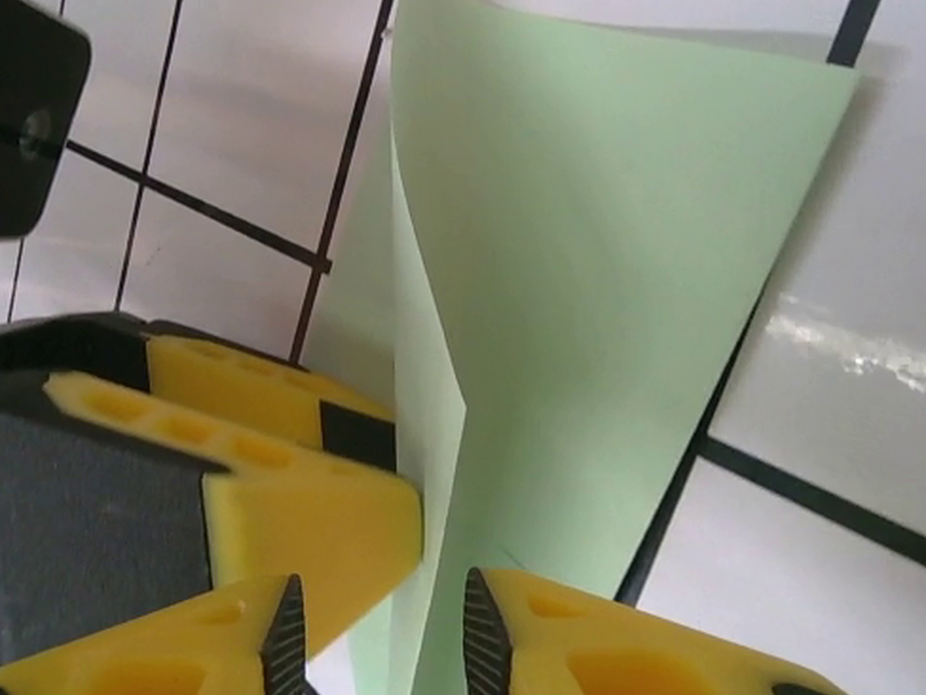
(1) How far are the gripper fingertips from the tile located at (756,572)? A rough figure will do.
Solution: 6 cm
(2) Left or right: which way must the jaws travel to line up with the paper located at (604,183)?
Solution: right
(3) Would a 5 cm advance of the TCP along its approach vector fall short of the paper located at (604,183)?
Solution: yep
